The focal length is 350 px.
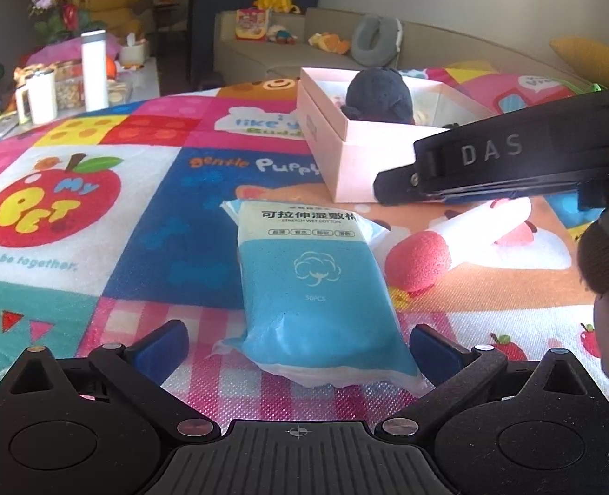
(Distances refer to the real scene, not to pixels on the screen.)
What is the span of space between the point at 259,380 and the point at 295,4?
8.889 ft

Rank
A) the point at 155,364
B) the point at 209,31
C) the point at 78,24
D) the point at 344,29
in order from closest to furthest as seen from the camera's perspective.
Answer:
the point at 155,364 → the point at 78,24 → the point at 344,29 → the point at 209,31

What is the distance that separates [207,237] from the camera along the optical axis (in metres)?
0.208

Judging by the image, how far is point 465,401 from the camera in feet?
0.230

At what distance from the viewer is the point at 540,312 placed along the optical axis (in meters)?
0.187

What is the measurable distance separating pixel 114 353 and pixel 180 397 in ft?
0.156

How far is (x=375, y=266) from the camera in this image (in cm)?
14.0

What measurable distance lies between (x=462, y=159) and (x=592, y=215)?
1.034 ft

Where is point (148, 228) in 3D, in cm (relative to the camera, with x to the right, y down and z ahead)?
(-10.0, -1.2, 20.9)

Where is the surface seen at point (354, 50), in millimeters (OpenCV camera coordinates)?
(243, -948, 1474)

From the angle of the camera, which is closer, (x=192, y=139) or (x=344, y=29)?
(x=192, y=139)

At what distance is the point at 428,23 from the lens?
138.4cm

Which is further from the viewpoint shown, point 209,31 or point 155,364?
point 209,31

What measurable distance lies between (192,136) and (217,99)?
153mm

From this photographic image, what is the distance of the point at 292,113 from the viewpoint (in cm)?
43.0

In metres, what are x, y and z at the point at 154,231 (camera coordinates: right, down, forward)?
(-0.095, -0.010, 0.206)

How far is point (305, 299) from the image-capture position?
0.403 ft

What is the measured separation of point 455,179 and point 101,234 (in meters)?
0.202

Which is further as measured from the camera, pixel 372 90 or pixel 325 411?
pixel 372 90

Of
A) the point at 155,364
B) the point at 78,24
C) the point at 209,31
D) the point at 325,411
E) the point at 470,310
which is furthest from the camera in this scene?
the point at 209,31

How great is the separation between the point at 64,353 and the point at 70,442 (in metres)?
0.105

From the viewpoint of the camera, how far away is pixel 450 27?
1279 millimetres

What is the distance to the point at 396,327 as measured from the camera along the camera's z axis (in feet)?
0.410
